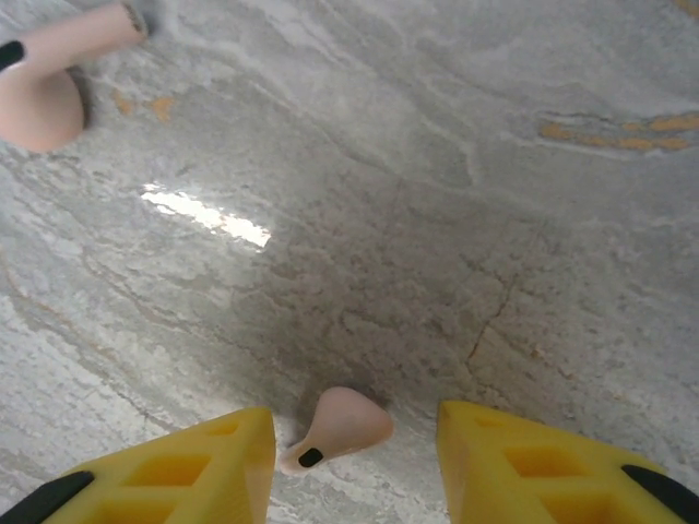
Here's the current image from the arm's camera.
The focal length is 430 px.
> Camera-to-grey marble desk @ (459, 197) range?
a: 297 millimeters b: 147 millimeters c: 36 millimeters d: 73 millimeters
d
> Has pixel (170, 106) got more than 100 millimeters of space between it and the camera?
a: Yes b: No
b
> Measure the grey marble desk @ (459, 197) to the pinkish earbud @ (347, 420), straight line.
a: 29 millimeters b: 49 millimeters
b
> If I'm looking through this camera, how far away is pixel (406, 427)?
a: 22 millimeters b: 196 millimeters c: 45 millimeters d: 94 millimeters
d
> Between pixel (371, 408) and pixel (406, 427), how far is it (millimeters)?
12 millimeters
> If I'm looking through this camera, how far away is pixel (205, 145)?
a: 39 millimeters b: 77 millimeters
b
